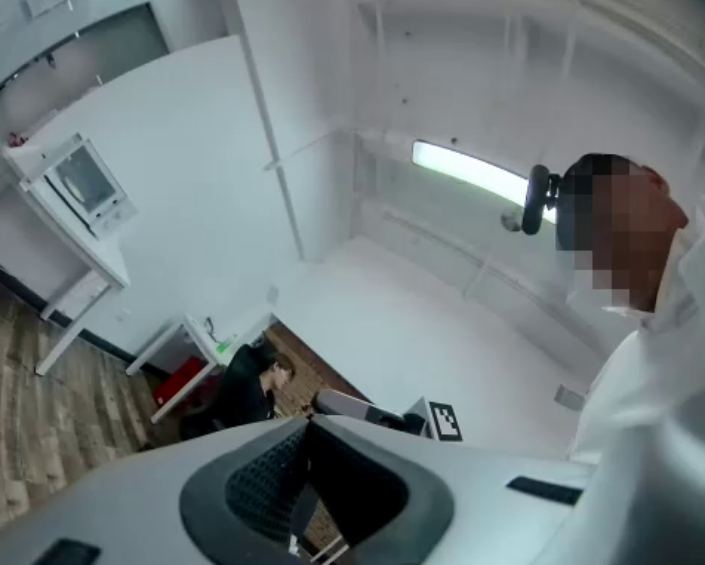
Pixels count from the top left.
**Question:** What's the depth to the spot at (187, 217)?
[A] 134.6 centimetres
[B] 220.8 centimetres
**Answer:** A

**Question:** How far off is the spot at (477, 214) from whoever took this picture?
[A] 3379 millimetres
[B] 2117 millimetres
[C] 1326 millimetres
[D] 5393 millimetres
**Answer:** B

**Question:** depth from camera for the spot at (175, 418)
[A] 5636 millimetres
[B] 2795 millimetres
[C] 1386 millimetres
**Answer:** C

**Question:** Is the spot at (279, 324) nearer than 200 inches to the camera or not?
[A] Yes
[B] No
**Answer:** A

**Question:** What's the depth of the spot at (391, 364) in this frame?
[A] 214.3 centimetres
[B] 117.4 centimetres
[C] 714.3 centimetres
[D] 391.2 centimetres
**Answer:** A

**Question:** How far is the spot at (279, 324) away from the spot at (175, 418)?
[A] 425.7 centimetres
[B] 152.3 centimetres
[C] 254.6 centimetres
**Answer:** B

